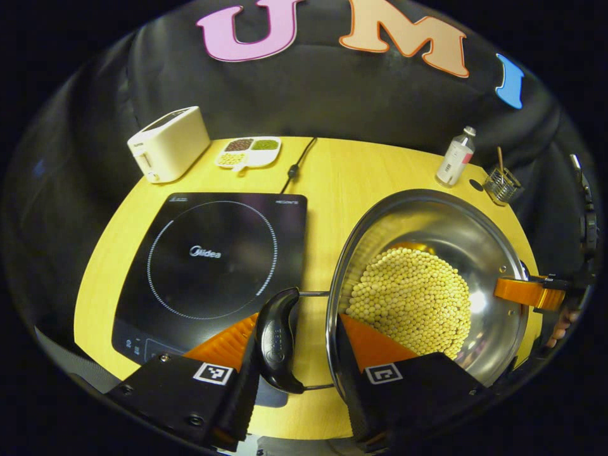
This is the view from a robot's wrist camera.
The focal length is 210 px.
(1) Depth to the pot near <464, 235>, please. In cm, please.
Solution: 18.3 cm
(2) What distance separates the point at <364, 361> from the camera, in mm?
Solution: 72 mm
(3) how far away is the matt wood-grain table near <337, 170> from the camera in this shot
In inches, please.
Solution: 17.0 in
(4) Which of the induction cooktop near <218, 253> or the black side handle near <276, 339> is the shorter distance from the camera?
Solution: the black side handle
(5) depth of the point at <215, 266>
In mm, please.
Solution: 231 mm
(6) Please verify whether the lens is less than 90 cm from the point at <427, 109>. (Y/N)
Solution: Y
